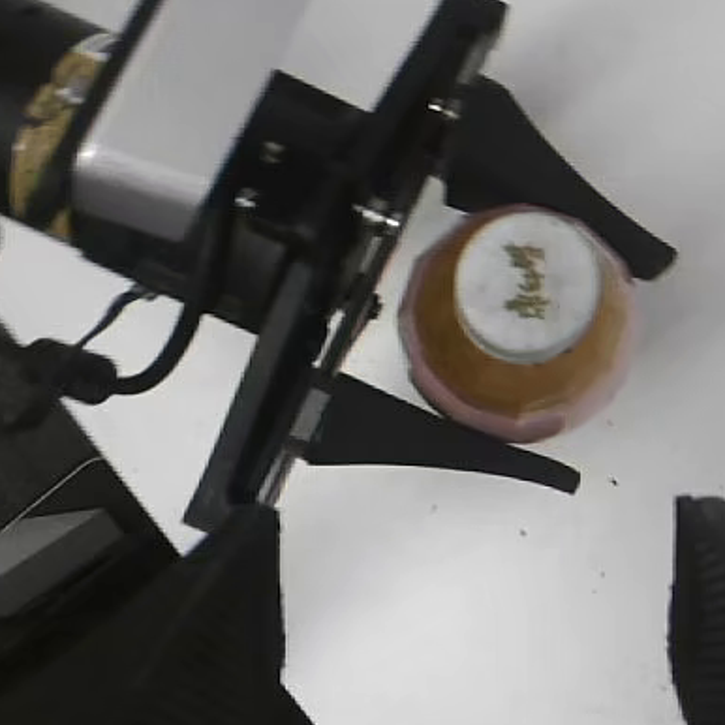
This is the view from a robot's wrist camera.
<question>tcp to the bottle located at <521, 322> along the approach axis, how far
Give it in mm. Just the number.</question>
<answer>66</answer>
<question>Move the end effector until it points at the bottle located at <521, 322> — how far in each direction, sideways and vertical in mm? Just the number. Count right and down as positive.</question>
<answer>[+9, -10]</answer>
